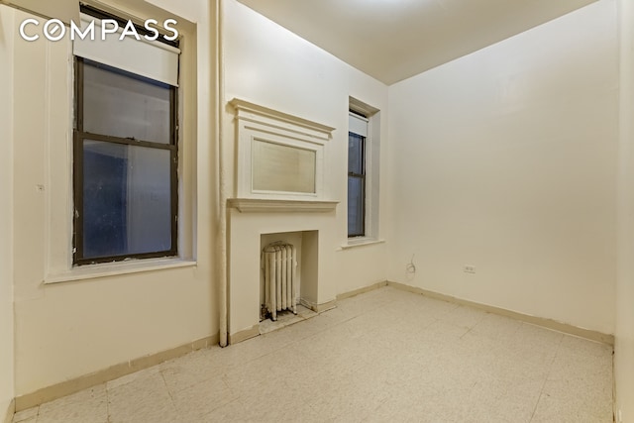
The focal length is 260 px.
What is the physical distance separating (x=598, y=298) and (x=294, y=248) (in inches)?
118

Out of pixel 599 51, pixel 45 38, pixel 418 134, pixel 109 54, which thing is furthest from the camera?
pixel 418 134

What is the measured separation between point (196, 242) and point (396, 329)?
6.94ft

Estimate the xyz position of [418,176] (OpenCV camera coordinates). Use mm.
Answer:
(1467, -501, 3693)

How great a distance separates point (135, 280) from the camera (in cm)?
190

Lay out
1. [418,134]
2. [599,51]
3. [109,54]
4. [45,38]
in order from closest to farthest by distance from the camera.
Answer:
[45,38] → [109,54] → [599,51] → [418,134]

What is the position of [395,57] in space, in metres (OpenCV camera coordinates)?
(1.02, -1.98, 3.30)

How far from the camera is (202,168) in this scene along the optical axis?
222cm

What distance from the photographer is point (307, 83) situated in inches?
116

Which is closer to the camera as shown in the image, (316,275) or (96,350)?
(96,350)

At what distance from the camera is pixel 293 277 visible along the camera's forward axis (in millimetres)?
2893

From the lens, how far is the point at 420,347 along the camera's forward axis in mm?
2271

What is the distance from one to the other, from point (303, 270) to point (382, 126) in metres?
2.53

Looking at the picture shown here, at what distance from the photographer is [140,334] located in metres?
1.92

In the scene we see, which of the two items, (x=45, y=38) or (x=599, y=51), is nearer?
(x=45, y=38)

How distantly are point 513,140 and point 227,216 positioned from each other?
10.5ft

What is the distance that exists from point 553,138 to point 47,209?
435 cm

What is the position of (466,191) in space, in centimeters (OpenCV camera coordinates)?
(189, -25, 324)

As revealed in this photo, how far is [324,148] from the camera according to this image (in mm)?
3084

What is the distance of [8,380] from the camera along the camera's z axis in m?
1.43

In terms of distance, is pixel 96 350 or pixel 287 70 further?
pixel 287 70

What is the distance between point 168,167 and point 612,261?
413cm

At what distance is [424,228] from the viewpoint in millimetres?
3635
